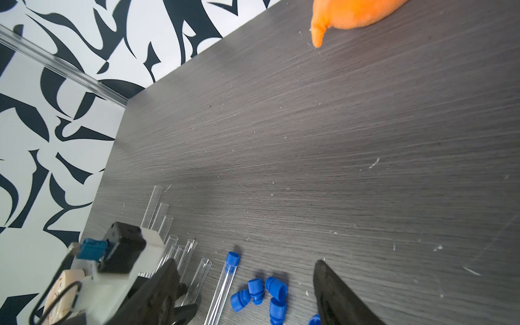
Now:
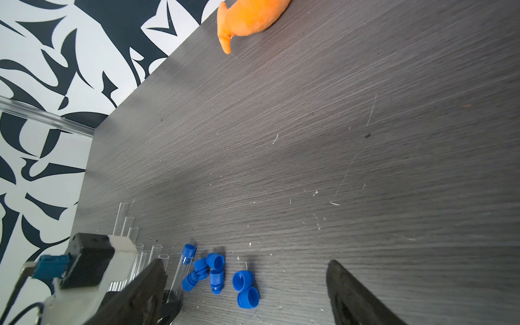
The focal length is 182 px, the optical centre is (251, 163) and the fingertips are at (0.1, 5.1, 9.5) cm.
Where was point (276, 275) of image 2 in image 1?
out of view
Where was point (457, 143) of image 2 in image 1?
out of view
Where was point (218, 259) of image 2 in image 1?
[283, 288]
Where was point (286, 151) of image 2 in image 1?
[392, 183]
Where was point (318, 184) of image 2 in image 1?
[443, 238]
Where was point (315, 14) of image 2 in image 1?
[453, 15]
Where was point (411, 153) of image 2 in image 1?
out of view
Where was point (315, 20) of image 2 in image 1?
[452, 23]
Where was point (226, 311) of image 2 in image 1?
out of view
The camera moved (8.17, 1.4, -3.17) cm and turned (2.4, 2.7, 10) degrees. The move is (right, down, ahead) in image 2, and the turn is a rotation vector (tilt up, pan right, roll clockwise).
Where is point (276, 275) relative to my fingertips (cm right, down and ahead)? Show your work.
Same point in image 1: out of view, so can't triangulate
Depth ≈ 17.6 cm
Right of the camera ≈ 2.5 cm
Down from the camera ≈ 10.0 cm
Offset = (right, down, depth) - fingertips = (2.5, 10.0, 17.6) - (0.1, 5.1, 9.5) = (2.4, 4.9, 8.1) cm
Is that point where the fingertips would close? no
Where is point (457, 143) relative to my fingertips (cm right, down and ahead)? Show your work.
Same point in image 1: out of view, so can't triangulate
Depth ≈ 12.3 cm
Right of the camera ≈ 14.1 cm
Down from the camera ≈ -1.3 cm
Offset = (right, down, depth) - fingertips = (14.1, -1.3, 12.3) - (0.1, 5.1, 9.5) = (14.0, -6.4, 2.8) cm
Is that point where the fingertips would close? no
